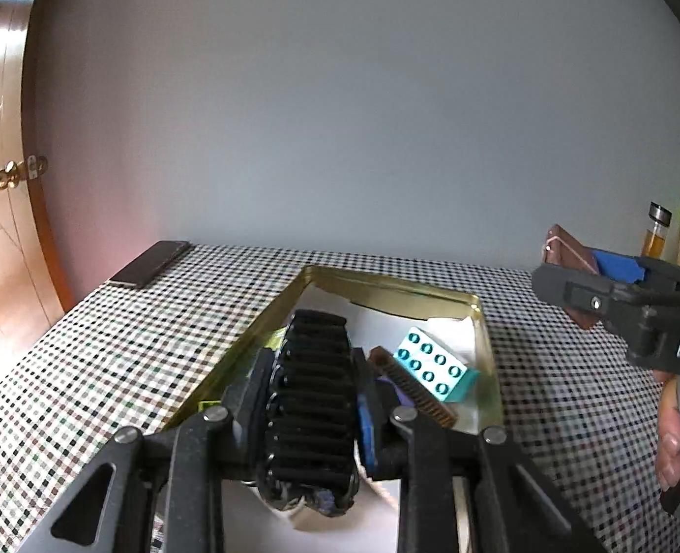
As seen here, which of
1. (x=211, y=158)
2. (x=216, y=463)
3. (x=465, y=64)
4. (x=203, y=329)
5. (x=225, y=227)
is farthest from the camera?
(x=225, y=227)

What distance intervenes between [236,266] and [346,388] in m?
0.365

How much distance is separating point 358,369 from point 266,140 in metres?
0.427

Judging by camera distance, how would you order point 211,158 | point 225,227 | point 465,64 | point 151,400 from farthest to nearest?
point 225,227
point 211,158
point 465,64
point 151,400

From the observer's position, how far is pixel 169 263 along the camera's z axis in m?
0.419

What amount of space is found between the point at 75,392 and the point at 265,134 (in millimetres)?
433

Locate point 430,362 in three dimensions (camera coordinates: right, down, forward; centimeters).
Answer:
(7.0, 6.5, 21.5)

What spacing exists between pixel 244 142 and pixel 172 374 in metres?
0.367

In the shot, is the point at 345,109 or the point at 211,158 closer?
the point at 345,109

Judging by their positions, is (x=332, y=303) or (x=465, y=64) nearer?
(x=332, y=303)

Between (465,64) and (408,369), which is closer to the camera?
(408,369)

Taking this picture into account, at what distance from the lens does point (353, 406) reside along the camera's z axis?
91 millimetres

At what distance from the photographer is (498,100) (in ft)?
1.199

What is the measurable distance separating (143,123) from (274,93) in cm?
26.0

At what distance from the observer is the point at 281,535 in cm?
12.0

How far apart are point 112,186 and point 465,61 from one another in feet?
2.275

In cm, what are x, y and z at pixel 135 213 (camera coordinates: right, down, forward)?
(-41.1, -13.0, 49.8)

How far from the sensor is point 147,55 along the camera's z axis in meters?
0.350

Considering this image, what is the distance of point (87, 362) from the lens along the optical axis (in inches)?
8.43

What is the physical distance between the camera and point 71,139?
416 millimetres

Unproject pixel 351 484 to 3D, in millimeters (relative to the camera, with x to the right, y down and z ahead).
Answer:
(5, 61, 74)

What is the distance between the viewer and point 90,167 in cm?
45.0

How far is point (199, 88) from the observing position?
38.8 centimetres
